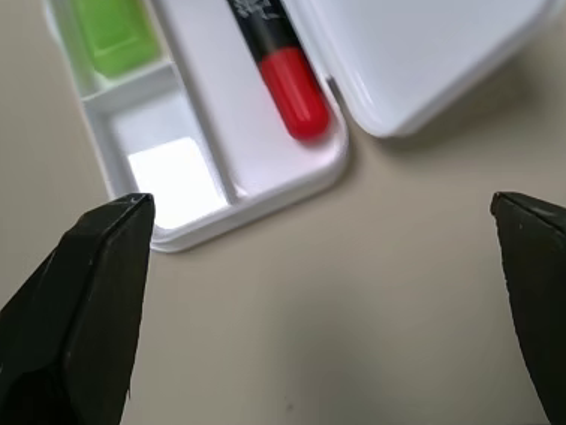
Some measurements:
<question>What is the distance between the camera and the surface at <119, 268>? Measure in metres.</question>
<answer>0.100</answer>
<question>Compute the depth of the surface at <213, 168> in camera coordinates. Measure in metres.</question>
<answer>0.210</answer>
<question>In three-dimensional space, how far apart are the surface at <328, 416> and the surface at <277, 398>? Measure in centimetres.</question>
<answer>1.8</answer>
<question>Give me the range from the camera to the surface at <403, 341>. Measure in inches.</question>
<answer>8.1</answer>
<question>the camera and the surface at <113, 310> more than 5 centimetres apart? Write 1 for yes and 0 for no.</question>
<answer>1</answer>
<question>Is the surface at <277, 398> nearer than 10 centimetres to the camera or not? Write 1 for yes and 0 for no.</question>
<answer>0</answer>
